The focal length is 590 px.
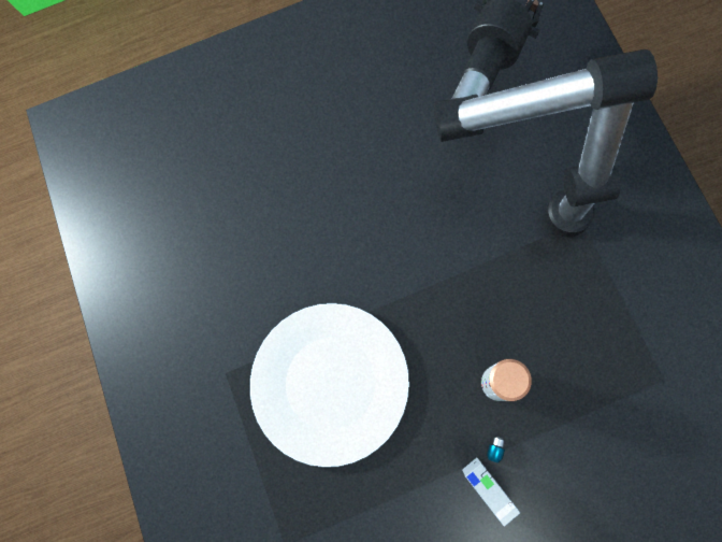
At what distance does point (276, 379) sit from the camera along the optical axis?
90.5 cm

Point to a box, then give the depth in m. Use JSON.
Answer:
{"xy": [490, 491], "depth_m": 0.766}

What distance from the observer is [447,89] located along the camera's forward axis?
0.987 m

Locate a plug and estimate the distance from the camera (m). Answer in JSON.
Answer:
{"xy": [496, 450], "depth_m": 0.831}

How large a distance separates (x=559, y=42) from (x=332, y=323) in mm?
607

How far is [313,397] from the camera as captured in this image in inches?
35.32

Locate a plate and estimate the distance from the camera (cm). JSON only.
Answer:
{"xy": [329, 385], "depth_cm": 89.8}

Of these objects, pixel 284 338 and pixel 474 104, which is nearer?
pixel 474 104

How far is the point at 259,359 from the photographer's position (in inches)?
35.63

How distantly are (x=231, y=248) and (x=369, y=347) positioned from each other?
11.01 inches

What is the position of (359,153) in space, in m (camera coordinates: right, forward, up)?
(-0.002, 0.981, 0.196)

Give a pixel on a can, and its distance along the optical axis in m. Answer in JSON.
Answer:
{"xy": [506, 381], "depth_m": 0.744}

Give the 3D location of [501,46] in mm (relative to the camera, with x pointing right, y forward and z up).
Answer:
(198, 824, 317)

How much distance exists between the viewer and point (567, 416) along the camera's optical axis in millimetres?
852

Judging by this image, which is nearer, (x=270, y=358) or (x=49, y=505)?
(x=270, y=358)

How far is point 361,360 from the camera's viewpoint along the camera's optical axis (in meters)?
0.901

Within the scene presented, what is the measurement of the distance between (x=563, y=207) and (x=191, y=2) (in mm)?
1581

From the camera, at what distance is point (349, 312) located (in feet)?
2.971

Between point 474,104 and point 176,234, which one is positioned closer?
point 474,104

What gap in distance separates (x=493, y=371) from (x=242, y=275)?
43.4cm

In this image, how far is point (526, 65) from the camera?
38.62 inches
